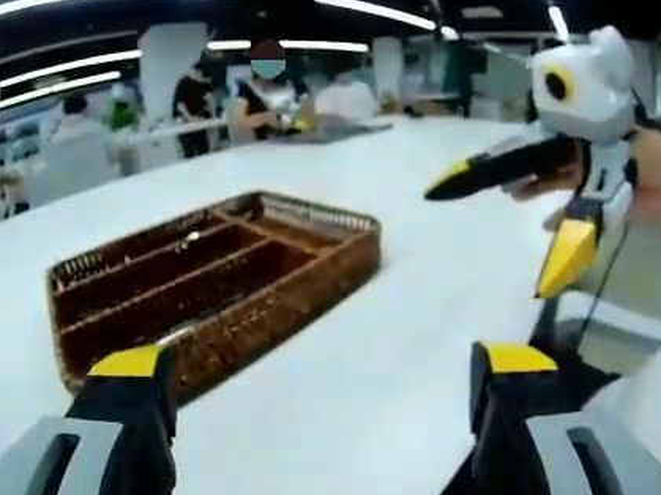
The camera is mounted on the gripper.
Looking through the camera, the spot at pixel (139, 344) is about 0.27 m away.
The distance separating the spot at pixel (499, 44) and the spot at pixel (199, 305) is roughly 4.77 m.
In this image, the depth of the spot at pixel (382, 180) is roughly 0.73 m.
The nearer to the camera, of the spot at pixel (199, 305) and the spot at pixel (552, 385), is the spot at pixel (552, 385).
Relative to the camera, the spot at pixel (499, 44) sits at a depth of 3.42 m.
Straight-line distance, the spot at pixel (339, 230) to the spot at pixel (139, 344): 0.27 m.
